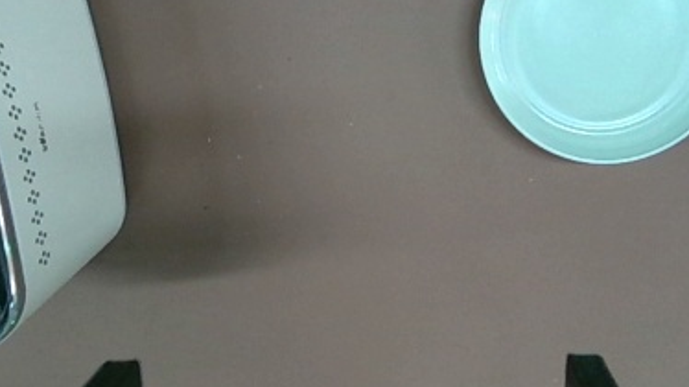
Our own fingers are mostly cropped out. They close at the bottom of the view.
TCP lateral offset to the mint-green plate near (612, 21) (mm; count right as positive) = 170
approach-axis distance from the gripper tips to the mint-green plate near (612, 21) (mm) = 395
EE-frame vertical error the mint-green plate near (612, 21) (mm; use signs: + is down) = -91
